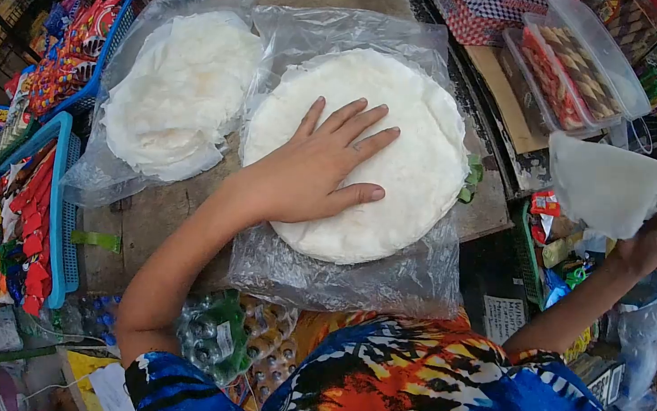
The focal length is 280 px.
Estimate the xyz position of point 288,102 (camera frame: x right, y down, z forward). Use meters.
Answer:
(-0.044, -0.111, 0.283)

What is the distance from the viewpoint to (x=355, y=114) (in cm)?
26.4

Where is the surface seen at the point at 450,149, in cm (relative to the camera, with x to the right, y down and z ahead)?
(13.1, -5.9, 27.3)

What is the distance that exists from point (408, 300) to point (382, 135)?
172 mm

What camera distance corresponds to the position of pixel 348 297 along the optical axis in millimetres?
293

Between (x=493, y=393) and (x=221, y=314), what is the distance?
51.8cm

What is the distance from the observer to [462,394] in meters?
0.147

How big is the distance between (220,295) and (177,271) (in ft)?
1.178

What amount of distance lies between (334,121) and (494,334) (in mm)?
871

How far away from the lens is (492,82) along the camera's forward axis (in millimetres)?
305

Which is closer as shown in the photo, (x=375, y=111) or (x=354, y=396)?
(x=354, y=396)

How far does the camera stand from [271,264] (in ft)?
0.894

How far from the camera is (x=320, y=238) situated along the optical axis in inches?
10.04

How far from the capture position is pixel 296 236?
0.260 meters

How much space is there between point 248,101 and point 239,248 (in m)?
0.166

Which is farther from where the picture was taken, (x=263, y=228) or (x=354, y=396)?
(x=263, y=228)

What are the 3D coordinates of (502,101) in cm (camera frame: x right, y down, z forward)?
(23.3, -13.8, 29.8)

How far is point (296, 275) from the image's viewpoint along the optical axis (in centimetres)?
27.3

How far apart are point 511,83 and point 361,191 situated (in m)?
0.286

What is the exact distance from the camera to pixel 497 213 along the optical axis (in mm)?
291
